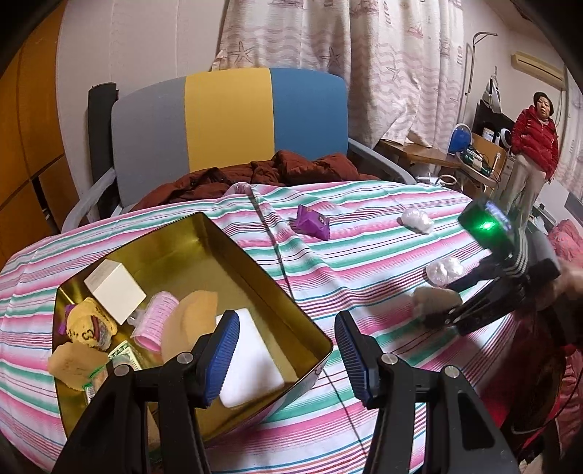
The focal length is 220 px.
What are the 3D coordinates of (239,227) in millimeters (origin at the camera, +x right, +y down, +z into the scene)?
(-80, -47, 377)

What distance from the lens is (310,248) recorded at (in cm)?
32.6

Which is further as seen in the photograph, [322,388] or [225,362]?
[322,388]

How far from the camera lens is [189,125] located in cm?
76.5

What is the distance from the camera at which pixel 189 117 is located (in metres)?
0.749

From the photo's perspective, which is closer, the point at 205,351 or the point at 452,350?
the point at 205,351

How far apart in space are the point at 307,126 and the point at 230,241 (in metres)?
0.857

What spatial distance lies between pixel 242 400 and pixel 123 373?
0.128m

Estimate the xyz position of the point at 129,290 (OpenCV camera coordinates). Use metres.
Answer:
(-0.176, 0.041, 0.204)

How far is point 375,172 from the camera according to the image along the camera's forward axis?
985 mm

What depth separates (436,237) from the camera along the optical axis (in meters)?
0.405

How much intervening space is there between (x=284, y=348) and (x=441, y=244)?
387 millimetres

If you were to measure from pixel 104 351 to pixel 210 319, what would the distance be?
0.164 m

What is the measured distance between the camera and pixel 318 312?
0.854 feet

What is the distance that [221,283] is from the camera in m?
0.289

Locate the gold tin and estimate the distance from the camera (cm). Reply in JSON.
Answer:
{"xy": [204, 233], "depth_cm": 34.2}

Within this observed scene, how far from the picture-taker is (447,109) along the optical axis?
3.472 feet

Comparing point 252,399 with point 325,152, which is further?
point 325,152
